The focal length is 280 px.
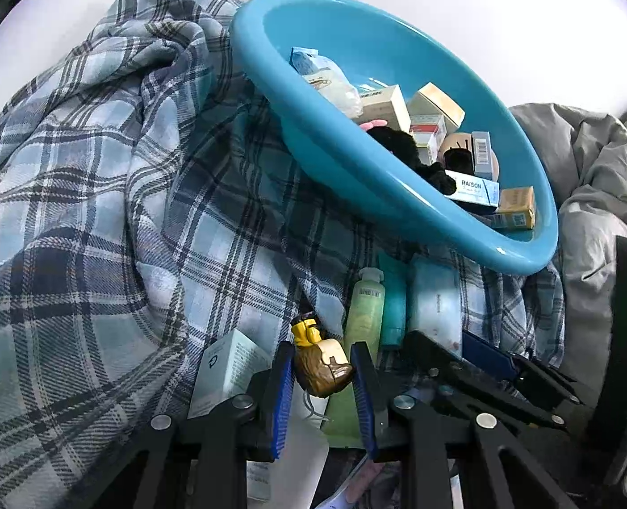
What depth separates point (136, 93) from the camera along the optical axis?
0.465 ft

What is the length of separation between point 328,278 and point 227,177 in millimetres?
105

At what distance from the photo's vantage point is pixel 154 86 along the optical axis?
143 millimetres

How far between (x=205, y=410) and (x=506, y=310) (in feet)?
0.84

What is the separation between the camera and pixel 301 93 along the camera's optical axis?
104 millimetres

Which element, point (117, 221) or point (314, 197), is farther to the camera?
point (314, 197)

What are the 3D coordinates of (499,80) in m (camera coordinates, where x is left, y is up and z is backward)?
(-0.826, 0.813, -0.840)

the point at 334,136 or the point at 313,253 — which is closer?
the point at 334,136

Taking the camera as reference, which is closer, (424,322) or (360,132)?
(360,132)

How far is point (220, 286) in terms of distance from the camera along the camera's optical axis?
6.33 inches

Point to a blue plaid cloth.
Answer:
(77,223)

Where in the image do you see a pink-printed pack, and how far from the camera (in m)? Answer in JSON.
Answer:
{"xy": [345, 500], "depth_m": 0.099}

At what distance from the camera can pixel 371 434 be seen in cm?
6.3

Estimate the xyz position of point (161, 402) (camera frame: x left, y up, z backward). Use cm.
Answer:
(6.8, -6.4, -9.5)

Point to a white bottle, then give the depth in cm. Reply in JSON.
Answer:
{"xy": [287, 482], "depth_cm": 8.6}

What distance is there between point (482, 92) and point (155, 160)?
383 millimetres

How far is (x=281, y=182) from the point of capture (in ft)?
0.67

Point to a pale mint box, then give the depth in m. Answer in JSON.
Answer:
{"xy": [229, 370], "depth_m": 0.115}

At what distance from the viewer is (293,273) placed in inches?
7.24

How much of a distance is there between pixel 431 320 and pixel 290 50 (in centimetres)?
27.1

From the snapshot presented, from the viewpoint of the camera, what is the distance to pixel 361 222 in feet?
0.71
